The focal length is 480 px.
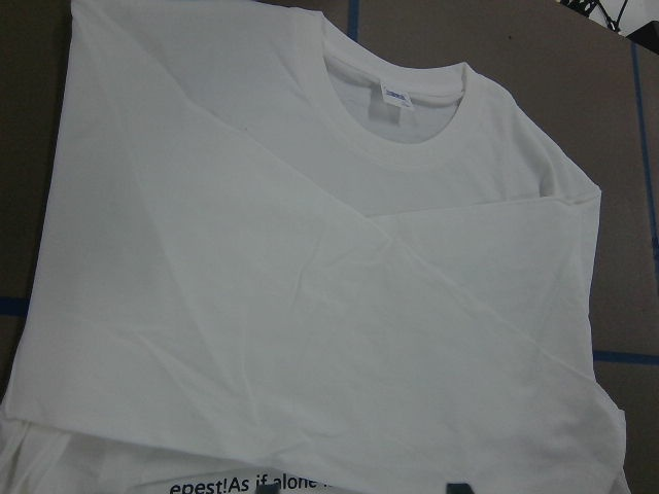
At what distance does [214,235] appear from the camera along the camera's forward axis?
0.321 m

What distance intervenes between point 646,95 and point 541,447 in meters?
0.470

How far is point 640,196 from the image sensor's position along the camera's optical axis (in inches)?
21.70

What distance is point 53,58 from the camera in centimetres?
29.9

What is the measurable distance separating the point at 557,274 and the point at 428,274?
0.146 meters

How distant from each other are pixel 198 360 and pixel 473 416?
0.725ft

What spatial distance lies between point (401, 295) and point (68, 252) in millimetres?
232

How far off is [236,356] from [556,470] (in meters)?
0.295

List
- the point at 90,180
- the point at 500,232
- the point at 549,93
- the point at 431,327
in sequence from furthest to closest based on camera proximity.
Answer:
the point at 549,93 → the point at 500,232 → the point at 431,327 → the point at 90,180

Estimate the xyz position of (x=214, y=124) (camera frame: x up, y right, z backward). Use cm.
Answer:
(8.9, -8.1, -33.8)

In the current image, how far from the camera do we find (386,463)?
1.113 ft

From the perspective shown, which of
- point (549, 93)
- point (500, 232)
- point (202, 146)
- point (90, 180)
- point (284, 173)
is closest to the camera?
point (90, 180)

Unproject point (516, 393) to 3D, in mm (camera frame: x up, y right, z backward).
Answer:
(-121, 157, -403)

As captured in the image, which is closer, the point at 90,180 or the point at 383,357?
the point at 90,180

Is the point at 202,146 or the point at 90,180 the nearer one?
the point at 90,180

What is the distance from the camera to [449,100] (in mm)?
444

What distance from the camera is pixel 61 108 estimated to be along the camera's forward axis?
29.5 centimetres

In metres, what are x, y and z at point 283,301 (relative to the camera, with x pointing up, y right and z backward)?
(-0.036, -0.032, -0.332)

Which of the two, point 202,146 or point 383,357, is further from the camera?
point 383,357

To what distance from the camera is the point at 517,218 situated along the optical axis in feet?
1.471

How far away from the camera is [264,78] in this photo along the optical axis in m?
0.362

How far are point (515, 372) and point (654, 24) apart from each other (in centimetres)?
64.7

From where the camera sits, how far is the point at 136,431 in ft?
0.906
